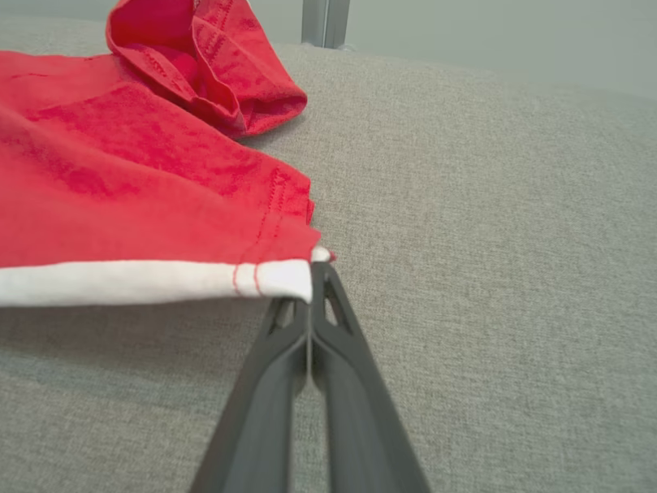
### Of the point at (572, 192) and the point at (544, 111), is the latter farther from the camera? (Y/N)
Y

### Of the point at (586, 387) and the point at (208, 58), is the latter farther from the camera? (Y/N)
Y

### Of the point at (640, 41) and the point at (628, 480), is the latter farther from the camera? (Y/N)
N

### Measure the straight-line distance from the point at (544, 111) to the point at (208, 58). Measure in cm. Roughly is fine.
24 cm

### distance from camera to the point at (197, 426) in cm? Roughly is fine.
14 cm

